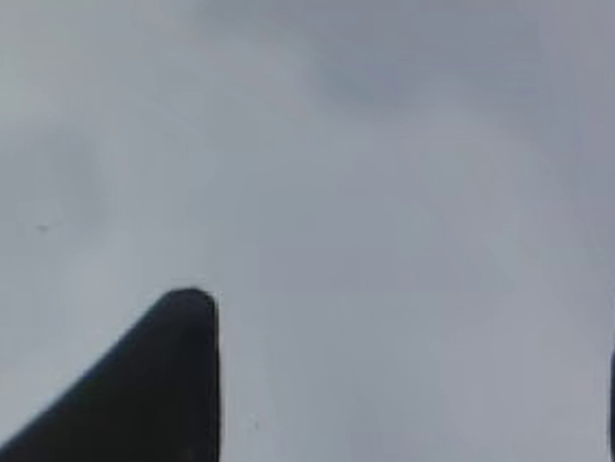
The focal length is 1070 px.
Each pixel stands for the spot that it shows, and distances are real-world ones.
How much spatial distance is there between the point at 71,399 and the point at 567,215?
17.1 centimetres

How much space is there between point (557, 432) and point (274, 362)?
66 mm

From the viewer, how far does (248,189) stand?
0.242 m

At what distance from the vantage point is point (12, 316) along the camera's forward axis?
9.39 inches

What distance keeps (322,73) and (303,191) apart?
27 mm

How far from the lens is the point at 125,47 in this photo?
0.784 ft

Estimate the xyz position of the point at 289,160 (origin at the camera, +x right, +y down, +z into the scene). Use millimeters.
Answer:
(-4, -16, 242)

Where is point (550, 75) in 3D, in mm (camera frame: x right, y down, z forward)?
(57, -36, 246)

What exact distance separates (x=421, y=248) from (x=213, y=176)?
0.162 ft

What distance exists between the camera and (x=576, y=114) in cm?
24.7

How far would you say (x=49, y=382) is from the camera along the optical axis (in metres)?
0.239

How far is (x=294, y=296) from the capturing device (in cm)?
24.3

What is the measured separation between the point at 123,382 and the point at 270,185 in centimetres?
14.5

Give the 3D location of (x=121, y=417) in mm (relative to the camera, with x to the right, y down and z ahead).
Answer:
(-15, 15, 94)

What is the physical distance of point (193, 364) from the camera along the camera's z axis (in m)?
0.108

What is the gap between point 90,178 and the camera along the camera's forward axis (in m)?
0.239

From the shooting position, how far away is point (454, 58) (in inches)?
9.62

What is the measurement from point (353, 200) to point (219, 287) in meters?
0.035
